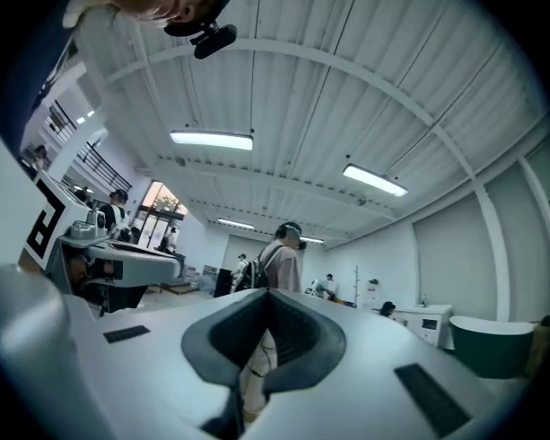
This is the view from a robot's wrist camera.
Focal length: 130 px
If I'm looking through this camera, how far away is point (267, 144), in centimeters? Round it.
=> ~182 cm.
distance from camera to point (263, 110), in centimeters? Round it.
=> ~136 cm.
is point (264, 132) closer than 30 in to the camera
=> No.
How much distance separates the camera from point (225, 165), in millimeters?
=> ~2328 mm.
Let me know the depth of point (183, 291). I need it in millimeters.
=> ~3112 mm.
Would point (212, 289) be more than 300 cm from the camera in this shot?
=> Yes.
